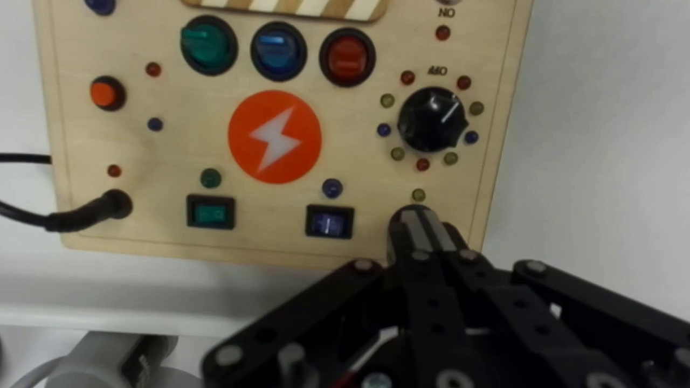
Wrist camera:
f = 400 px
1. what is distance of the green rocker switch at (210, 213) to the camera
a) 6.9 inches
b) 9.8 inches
a
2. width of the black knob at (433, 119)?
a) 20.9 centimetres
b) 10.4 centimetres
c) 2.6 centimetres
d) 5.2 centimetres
c
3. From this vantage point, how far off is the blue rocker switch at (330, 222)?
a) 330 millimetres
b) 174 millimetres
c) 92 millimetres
b
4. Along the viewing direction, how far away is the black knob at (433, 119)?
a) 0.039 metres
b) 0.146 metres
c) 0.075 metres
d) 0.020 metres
b
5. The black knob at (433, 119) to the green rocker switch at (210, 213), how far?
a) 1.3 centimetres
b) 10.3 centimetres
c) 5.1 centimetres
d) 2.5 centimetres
b
